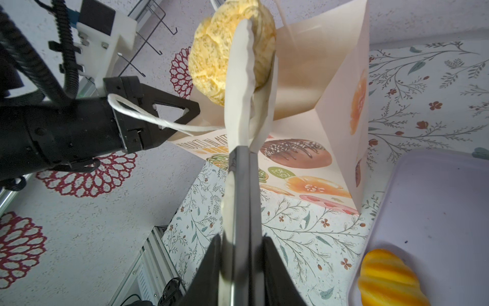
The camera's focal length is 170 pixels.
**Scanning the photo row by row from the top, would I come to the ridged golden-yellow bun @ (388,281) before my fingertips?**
no

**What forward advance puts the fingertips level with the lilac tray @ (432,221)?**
4.2 in

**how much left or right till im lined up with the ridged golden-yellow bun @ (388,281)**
right by 7.1 in

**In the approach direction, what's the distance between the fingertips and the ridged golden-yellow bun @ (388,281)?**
2.2 in

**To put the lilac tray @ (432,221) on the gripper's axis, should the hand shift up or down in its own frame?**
down

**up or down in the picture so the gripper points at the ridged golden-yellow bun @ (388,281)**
down

